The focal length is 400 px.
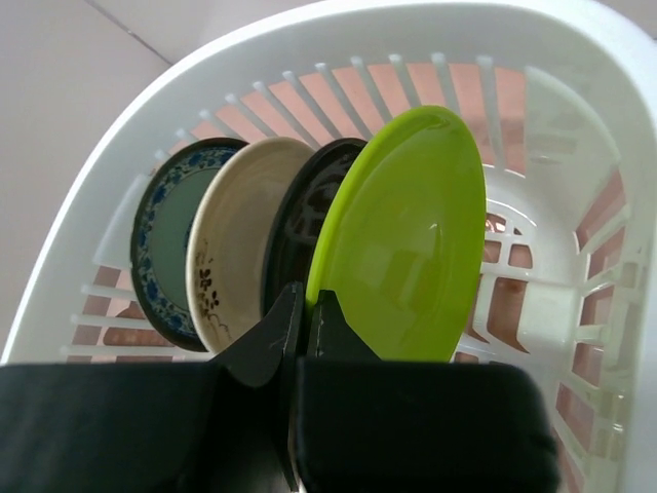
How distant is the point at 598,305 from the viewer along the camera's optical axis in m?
0.17

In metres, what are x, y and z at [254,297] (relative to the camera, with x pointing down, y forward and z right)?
(0.029, 0.249, -0.046)

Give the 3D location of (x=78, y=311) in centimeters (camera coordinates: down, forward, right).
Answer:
(4.3, 28.0, -17.5)

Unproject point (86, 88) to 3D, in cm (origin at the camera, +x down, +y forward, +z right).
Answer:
(-17.9, 44.2, -26.8)

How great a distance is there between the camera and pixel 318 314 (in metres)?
0.11

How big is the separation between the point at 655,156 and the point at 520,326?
0.12m

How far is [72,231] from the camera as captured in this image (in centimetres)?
26.4

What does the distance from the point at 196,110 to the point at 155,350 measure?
0.648 ft

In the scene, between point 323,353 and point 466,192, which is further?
point 466,192

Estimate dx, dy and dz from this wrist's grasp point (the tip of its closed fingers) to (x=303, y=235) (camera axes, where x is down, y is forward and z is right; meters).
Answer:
(-0.024, 0.047, -0.006)

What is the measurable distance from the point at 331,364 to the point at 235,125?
26.3cm

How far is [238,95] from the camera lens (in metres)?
0.25

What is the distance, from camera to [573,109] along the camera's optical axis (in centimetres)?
16.0

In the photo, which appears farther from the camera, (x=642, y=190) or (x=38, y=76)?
(x=38, y=76)

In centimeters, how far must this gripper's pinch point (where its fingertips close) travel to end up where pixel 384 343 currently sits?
5.9

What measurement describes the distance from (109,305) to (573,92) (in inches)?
12.25

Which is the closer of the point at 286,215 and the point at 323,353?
the point at 323,353

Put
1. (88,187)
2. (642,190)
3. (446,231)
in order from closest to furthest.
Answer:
(642,190), (446,231), (88,187)

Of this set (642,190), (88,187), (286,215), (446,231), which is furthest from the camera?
(88,187)

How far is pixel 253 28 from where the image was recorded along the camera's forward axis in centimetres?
21.0

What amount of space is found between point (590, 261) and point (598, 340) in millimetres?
61

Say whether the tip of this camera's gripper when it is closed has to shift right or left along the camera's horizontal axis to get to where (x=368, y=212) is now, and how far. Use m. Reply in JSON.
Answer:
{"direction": "right", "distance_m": 0.022}

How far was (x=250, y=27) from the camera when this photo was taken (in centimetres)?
21.1

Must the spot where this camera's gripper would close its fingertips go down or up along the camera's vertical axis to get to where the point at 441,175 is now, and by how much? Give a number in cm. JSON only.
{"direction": "up", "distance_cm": 5.2}

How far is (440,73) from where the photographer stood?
0.20 m

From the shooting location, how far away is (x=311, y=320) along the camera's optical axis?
0.12 metres

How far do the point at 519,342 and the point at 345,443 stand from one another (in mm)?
225
